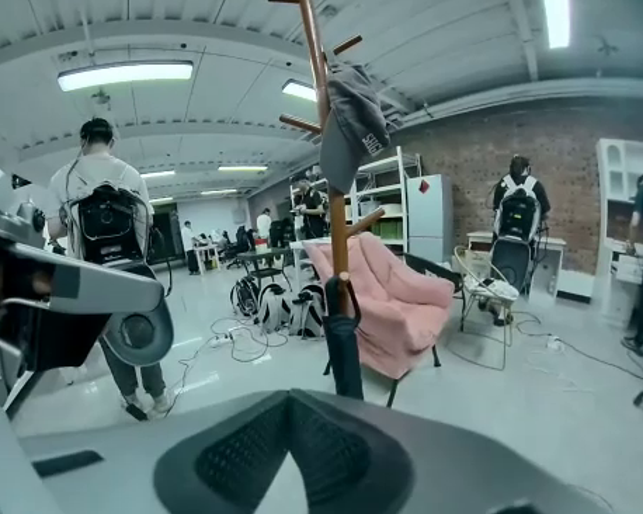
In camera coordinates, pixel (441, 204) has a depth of 2.62 meters.
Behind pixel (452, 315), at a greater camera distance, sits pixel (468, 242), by 1.00 meters.
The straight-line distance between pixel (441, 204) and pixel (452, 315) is 1.46 meters.
